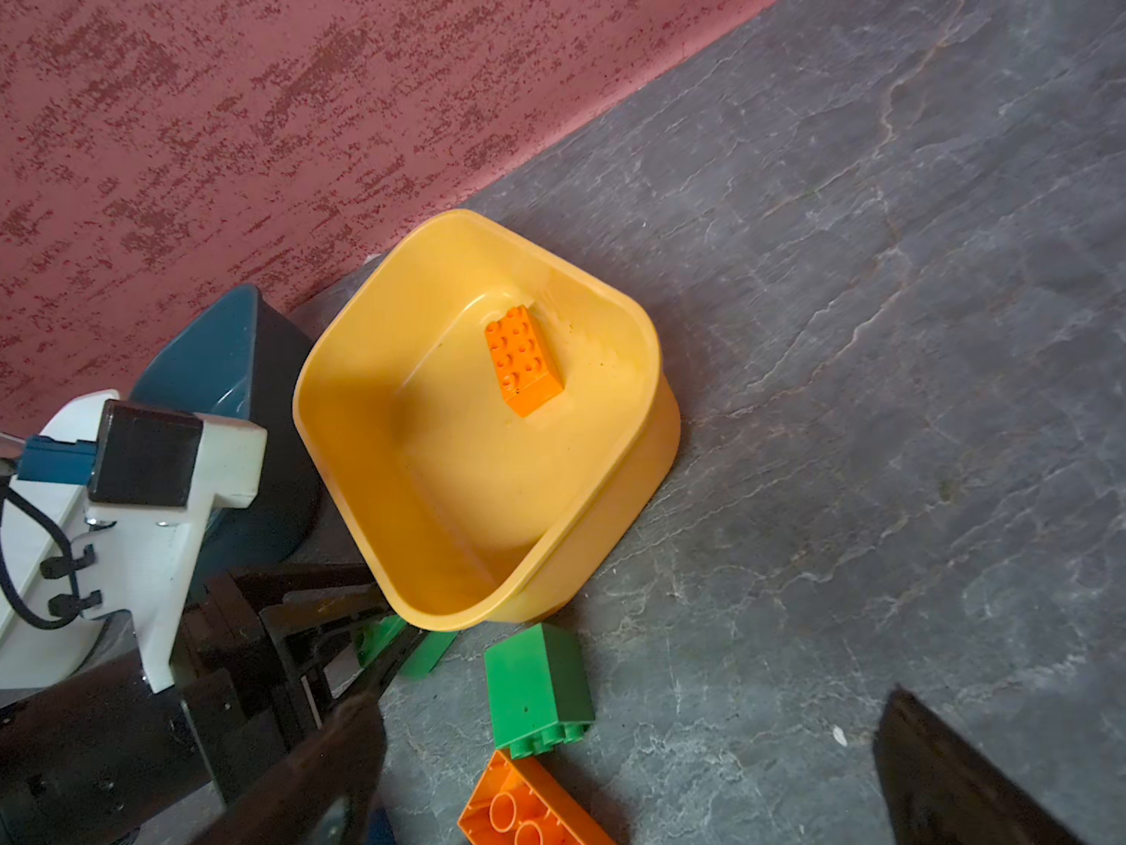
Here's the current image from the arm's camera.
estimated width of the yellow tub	161 mm
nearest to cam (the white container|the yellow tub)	The yellow tub
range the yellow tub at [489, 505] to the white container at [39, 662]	413 mm
